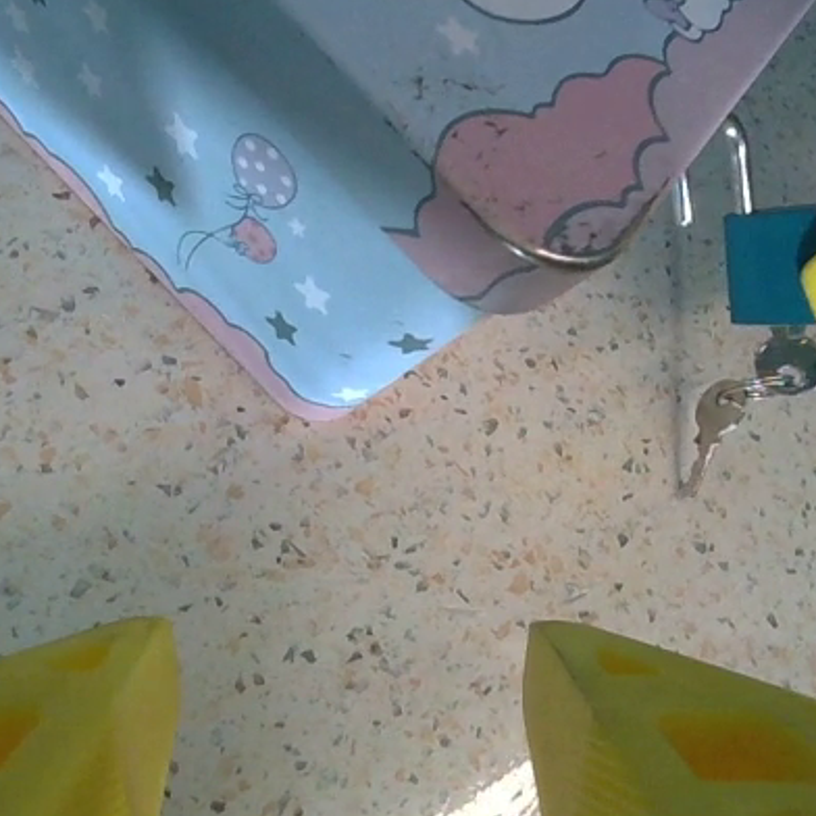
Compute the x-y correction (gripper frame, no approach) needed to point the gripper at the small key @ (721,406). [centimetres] right by 9.2 and down by 2.8
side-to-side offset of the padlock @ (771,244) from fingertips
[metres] right by 0.086
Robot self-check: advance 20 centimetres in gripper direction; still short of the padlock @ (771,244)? no
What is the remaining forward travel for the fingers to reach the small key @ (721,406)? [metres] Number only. 0.108
